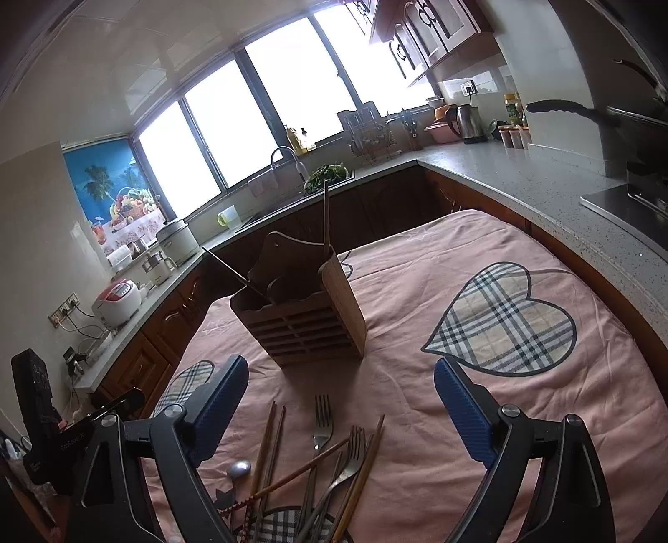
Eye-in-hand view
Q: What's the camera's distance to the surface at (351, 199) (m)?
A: approx. 1.32 m
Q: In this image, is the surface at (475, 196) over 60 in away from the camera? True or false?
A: false
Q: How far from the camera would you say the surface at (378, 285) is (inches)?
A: approx. 18 in
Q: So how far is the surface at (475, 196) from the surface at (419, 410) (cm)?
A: approx. 64 cm
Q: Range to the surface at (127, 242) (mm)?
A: approx. 1564 mm
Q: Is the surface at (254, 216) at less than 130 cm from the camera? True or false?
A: false
